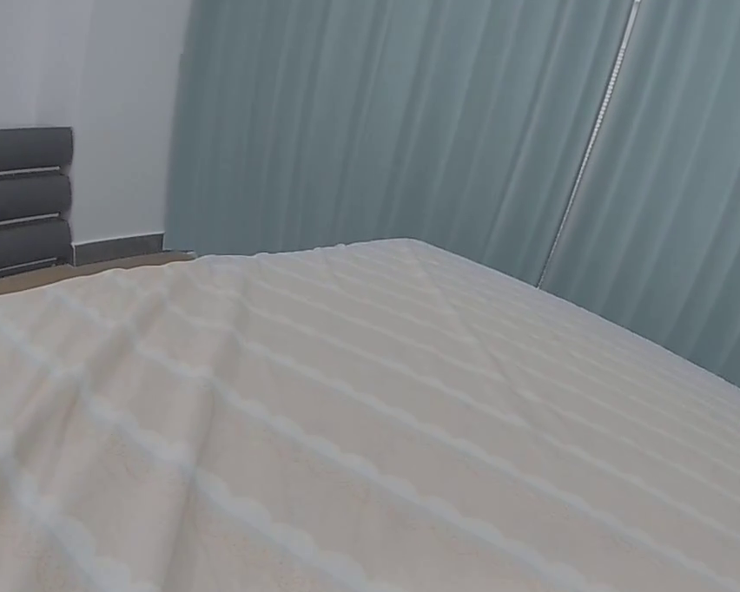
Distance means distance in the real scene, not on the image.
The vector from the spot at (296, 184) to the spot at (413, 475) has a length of 156.8cm.
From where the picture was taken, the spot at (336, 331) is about 47.2cm away.
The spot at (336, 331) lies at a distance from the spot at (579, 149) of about 106.1cm.
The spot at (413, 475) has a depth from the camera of 27.0cm.
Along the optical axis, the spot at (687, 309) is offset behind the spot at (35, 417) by 88.1cm.
